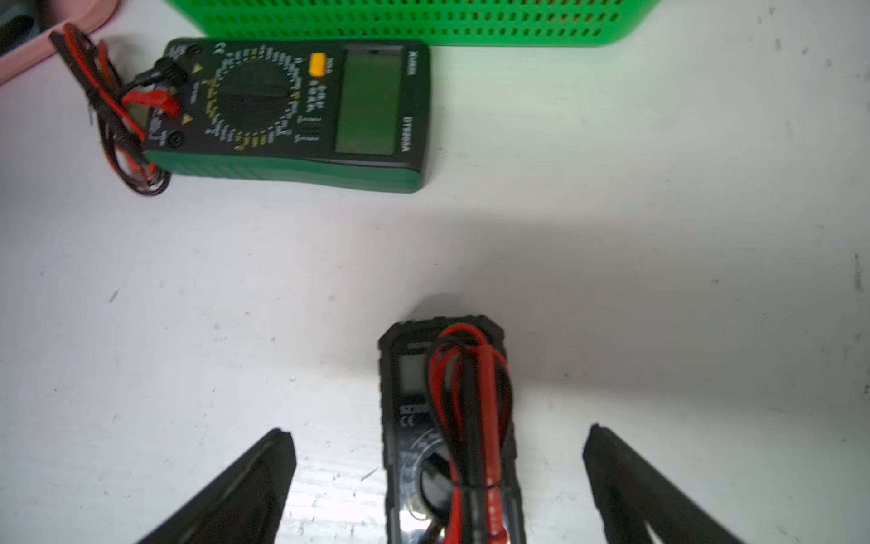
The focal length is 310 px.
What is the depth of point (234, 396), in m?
0.178
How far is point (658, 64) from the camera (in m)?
0.205
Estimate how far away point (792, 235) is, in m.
0.185
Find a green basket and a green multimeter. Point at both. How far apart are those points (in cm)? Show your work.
Green basket: at (436, 21), depth ≈ 18.6 cm
Green multimeter: at (315, 112), depth ≈ 17.6 cm
Gap across the image ≈ 9.0 cm
Depth gap = 18.6 - 17.6 = 1.0 cm
Total distance = √(gap across the image² + depth gap²) = √(9.0² + 1.0²) = 9.1 cm
